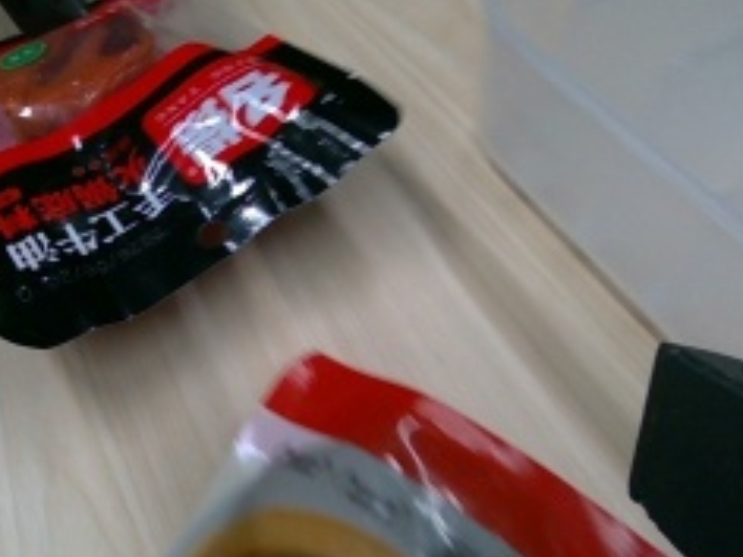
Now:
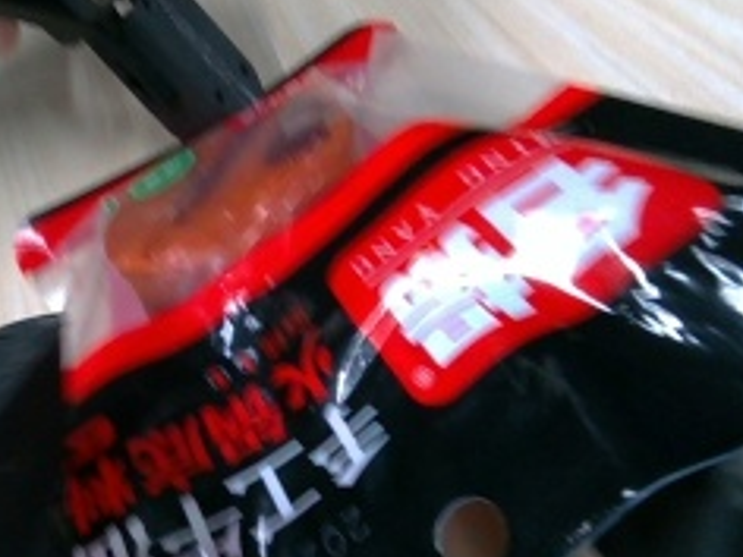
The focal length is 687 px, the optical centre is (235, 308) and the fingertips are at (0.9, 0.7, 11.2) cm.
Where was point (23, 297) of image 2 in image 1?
out of view
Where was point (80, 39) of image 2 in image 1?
out of view
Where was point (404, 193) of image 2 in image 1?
[185, 80]
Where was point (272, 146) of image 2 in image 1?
[102, 43]
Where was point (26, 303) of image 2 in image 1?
out of view
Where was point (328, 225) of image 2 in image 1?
[141, 93]
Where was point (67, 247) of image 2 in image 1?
out of view
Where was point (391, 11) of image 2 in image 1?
out of view
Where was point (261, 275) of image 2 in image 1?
[104, 118]
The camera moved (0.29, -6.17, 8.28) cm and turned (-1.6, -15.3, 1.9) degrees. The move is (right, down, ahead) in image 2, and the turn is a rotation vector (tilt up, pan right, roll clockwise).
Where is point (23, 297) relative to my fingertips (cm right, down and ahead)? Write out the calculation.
Same point in image 1: out of view, so can't triangulate
Depth: about 18.3 cm
Right of the camera = (x - centre x) * depth / focal length = (23 - 235) * 18.3 / 687 = -5.6 cm
Down from the camera = (y - centre y) * depth / focal length = (297 - 308) * 18.3 / 687 = -0.3 cm
Offset = (right, down, depth) - fingertips = (-5.6, -0.3, 18.3) - (0.9, 0.7, 11.2) = (-6.5, -1.0, 7.1) cm
Between the fingers? no
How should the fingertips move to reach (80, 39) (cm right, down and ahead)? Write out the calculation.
Same point in image 1: out of view, so can't triangulate
Depth: about 16.2 cm
Right of the camera = (x - centre x) * depth / focal length = (80 - 235) * 16.2 / 687 = -3.7 cm
Down from the camera = (y - centre y) * depth / focal length = (39 - 308) * 16.2 / 687 = -6.3 cm
Offset = (right, down, depth) - fingertips = (-3.7, -6.3, 16.2) - (0.9, 0.7, 11.2) = (-4.6, -7.0, 5.0) cm
Between the fingers? no
